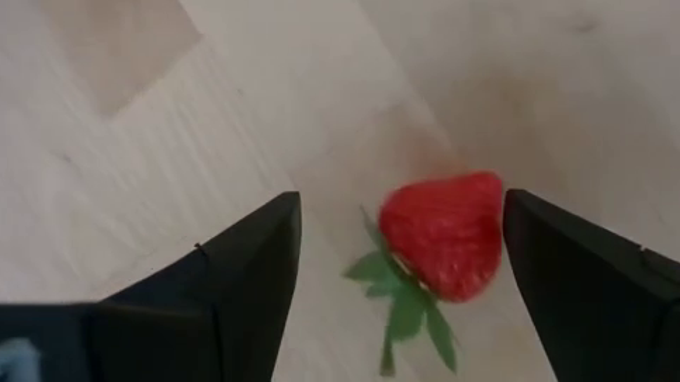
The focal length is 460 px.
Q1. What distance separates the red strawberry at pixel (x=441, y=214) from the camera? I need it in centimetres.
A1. 10.4

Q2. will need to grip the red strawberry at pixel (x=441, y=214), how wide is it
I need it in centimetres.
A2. 2.6

